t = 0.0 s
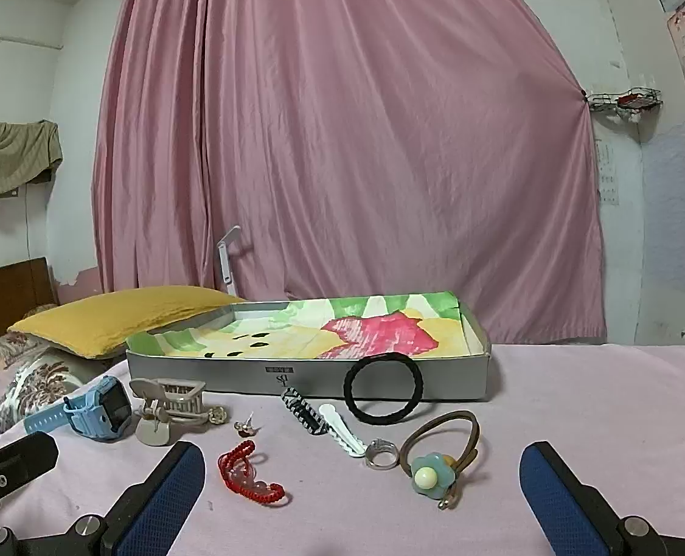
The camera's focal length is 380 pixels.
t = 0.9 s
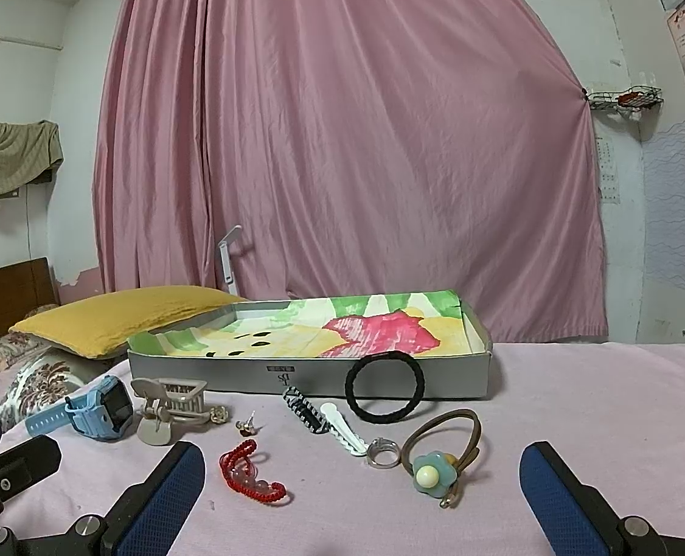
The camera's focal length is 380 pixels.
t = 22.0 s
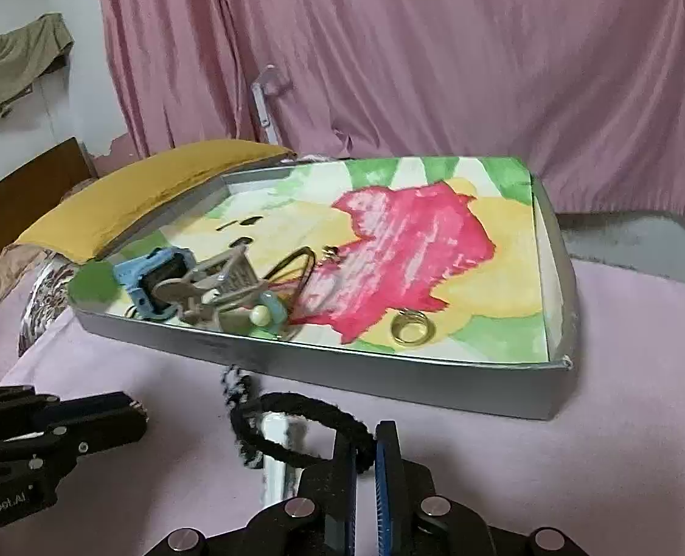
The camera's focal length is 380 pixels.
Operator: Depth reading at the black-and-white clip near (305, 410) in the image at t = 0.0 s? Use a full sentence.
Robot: The image puts the black-and-white clip near (305, 410) in the image at t = 0.0 s at a depth of 0.260 meters.
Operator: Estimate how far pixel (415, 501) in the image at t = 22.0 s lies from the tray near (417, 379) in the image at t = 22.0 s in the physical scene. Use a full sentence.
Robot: From the tray near (417, 379) in the image at t = 22.0 s to pixel (415, 501) in the image at t = 22.0 s it is 0.072 meters.
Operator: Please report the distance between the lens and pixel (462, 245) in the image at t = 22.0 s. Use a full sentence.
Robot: Pixel (462, 245) in the image at t = 22.0 s sits 0.264 meters from the camera.
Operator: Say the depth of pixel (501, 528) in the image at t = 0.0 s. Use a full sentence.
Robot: Pixel (501, 528) in the image at t = 0.0 s sits 0.134 meters from the camera.
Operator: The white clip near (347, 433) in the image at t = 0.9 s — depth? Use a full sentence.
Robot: Measured from the camera, the white clip near (347, 433) in the image at t = 0.9 s is 0.229 meters away.
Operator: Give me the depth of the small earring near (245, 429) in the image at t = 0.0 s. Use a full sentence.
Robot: The camera sees the small earring near (245, 429) in the image at t = 0.0 s at a depth of 0.239 meters.
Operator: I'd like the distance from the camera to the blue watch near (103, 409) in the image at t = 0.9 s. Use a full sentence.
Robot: The distance from the camera to the blue watch near (103, 409) in the image at t = 0.9 s comes out to 0.222 meters.
